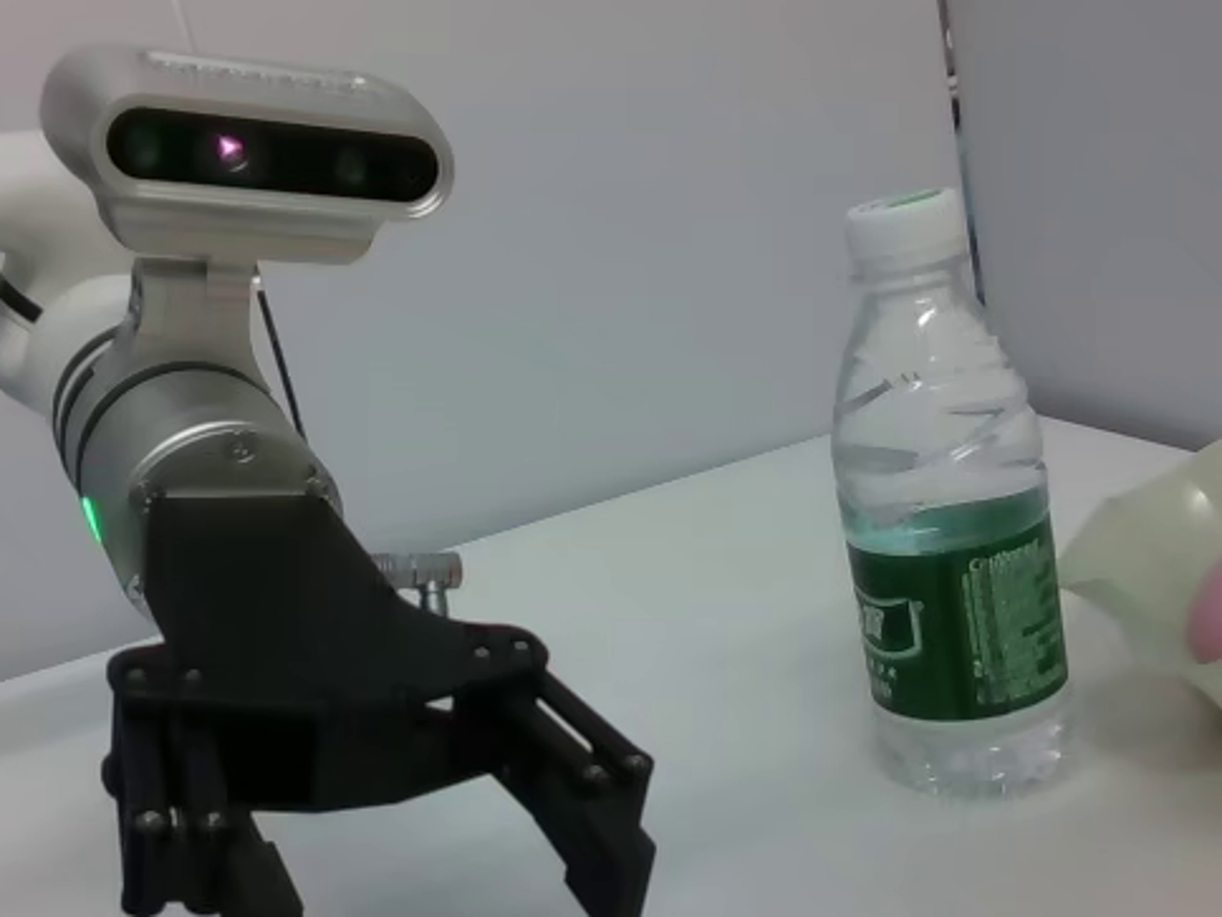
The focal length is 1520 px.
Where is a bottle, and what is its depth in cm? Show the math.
Position in the image: (937, 433)
Endpoints: (895, 199), (993, 795)
Size in the image = sqrt((993 - 895)^2 + (795 - 199)^2) = 604 px
Physical size ≈ 17.7 cm
Depth = focal length * physical size / size in the image = 1520 * 17.7 / 604 = 44.5 cm
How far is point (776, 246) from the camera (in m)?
0.86
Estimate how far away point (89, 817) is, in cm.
60.2
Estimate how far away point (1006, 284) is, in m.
0.87
